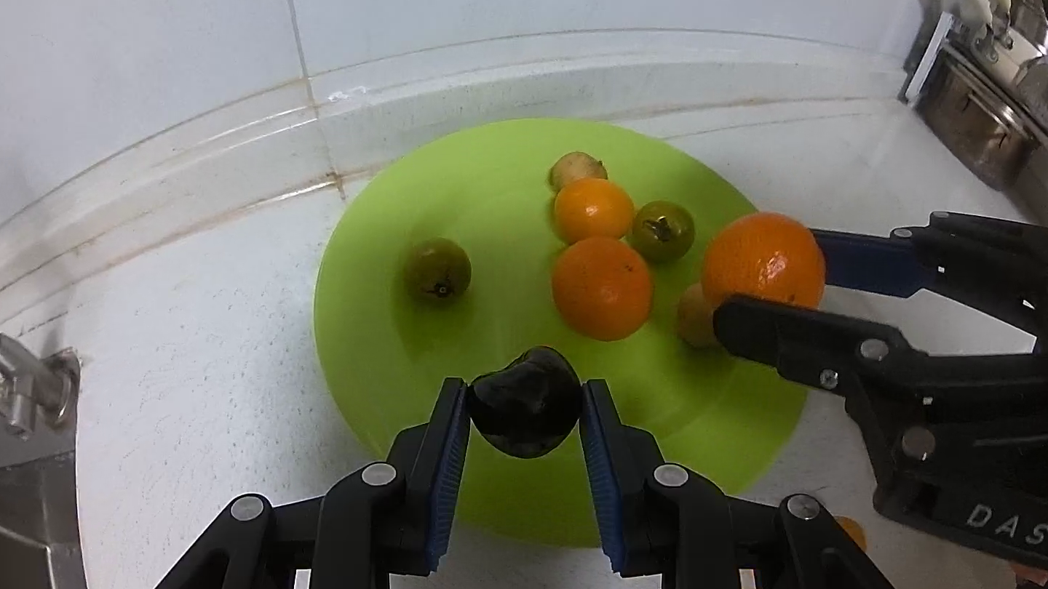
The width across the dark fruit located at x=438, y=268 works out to 3 cm.
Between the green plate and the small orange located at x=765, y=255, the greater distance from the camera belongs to the green plate.
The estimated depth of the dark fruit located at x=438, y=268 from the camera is 17 cm.
